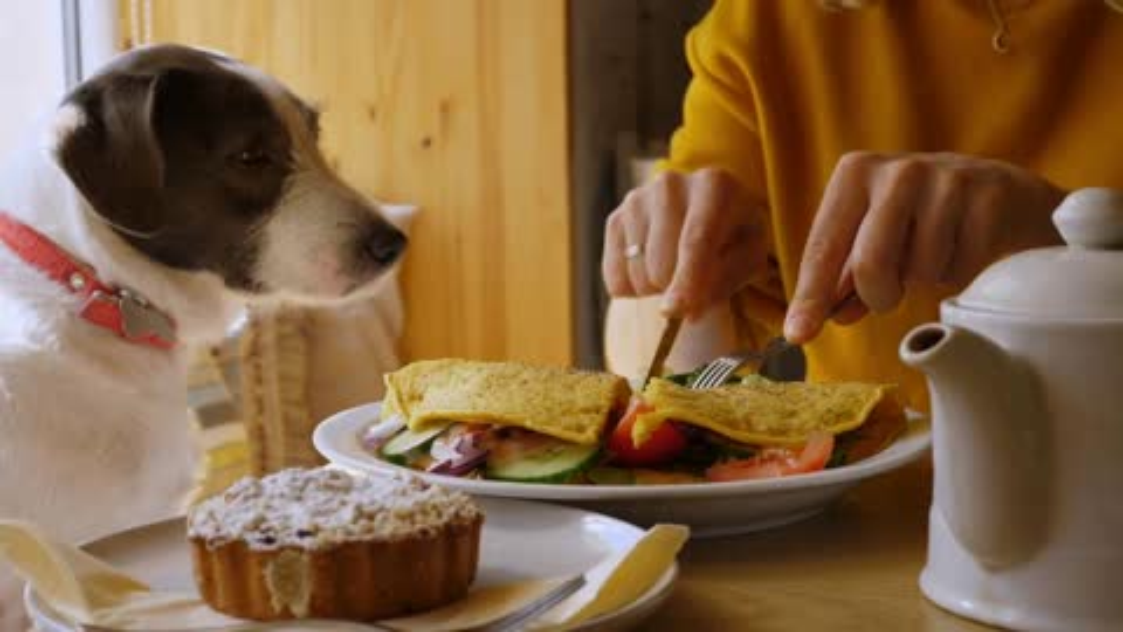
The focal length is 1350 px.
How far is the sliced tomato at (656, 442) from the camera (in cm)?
67.0
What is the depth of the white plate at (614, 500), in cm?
63.1
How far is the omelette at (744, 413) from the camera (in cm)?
69.3
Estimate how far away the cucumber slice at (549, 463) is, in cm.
66.0
